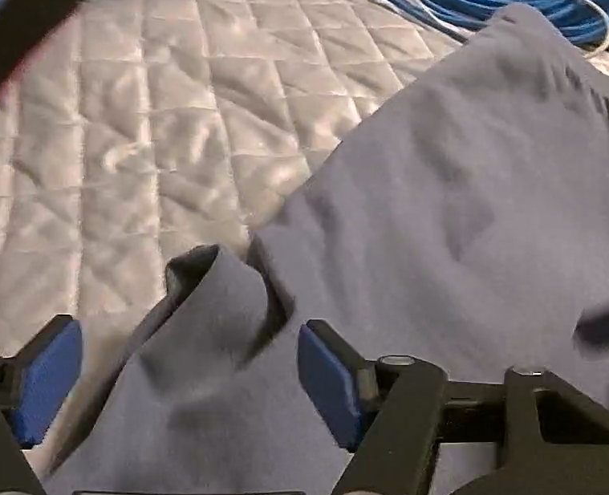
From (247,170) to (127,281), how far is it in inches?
3.76

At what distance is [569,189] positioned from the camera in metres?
0.335

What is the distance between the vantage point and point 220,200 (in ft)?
1.038

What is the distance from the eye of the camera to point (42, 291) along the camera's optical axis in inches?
10.56

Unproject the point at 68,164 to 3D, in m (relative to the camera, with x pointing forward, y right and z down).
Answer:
(0.324, -0.135, -0.047)

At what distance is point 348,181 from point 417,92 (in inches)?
2.97

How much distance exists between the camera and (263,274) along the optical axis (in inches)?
9.78

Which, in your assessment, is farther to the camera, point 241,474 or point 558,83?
point 558,83

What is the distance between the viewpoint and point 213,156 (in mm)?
336

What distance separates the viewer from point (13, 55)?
34.5cm

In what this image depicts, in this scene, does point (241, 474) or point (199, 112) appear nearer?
point (241, 474)

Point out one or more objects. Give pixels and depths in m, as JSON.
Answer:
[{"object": "shirt", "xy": [471, 205], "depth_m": 0.301}, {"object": "bed", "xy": [31, 150], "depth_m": 0.326}]

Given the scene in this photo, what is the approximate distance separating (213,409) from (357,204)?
116 mm

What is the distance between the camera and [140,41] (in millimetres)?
382

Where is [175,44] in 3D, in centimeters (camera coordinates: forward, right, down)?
(38.7, -8.6, -13.9)

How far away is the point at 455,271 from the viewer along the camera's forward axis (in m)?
0.280

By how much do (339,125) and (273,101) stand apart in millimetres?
45

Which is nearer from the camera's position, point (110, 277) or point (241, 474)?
point (241, 474)
